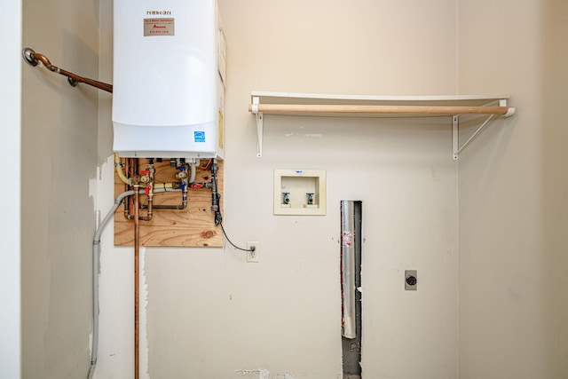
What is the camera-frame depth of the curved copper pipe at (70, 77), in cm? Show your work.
Edge pixels: (22, 52), (112, 93)
True span across the view ≈ 37.3 cm
Apparent span = √((112 - 22)² + (93 - 52)²) = 99 px
Focal length ≈ 260 px
Depth = focal length × true span / apparent span = 260 × 37.3 / 99 = 98.0 cm
